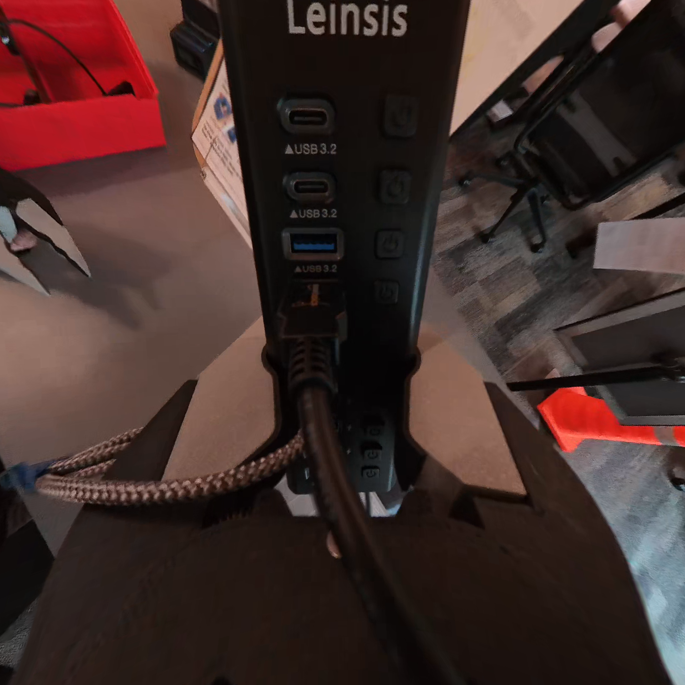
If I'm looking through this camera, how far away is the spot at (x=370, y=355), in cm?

The depth is 9.3 cm.

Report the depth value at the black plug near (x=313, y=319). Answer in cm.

7.3 cm from the camera.

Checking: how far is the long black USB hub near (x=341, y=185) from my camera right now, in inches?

2.7 in.

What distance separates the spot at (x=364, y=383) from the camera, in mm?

About 97 mm.

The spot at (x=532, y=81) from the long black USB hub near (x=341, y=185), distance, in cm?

Close to 327.5 cm.

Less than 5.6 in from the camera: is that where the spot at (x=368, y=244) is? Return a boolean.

true

